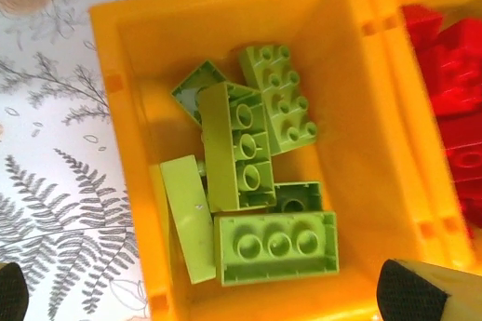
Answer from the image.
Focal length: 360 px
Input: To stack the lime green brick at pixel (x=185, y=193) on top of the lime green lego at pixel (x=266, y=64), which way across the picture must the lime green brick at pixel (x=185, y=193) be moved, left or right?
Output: Right.
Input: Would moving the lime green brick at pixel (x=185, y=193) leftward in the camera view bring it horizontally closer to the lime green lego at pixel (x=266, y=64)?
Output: No.
